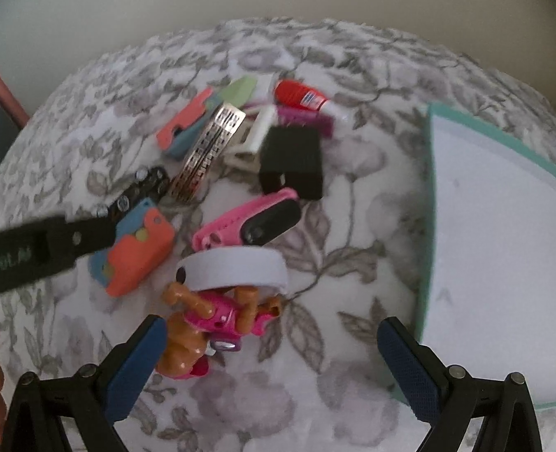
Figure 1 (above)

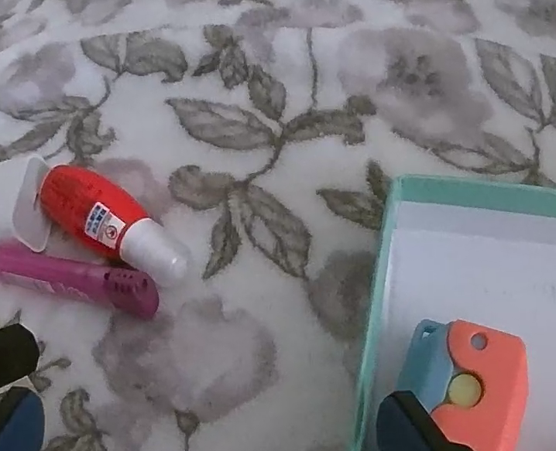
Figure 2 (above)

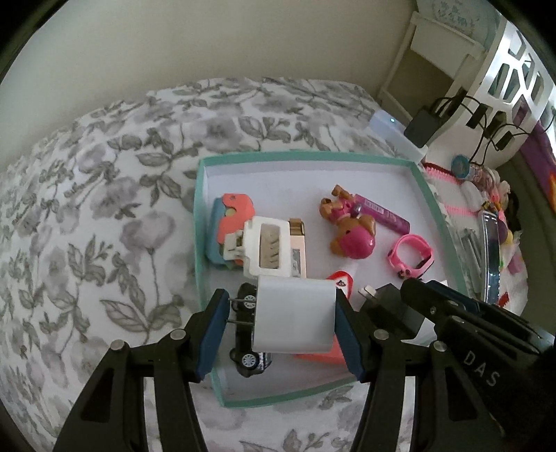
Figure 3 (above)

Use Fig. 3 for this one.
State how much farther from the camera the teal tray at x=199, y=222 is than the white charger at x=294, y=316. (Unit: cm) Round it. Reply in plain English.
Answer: It's 8 centimetres deeper.
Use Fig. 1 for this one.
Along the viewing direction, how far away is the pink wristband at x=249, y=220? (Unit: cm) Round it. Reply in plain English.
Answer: The depth is 13 centimetres.
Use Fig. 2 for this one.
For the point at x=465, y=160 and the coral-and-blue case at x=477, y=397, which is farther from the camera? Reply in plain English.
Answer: The more distant is the point at x=465, y=160.
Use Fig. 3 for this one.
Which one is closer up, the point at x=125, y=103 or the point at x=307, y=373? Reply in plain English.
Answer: The nearer one is the point at x=307, y=373.
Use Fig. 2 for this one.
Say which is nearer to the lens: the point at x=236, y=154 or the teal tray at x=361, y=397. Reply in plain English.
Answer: It's the teal tray at x=361, y=397.
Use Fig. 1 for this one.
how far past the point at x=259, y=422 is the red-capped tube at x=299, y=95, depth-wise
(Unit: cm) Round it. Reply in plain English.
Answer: The red-capped tube at x=299, y=95 sits 9 centimetres further back.
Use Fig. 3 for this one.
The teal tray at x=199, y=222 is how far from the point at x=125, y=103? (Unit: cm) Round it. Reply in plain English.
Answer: It's about 37 centimetres.
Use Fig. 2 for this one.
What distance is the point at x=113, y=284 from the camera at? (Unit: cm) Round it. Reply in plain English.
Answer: Approximately 16 centimetres.
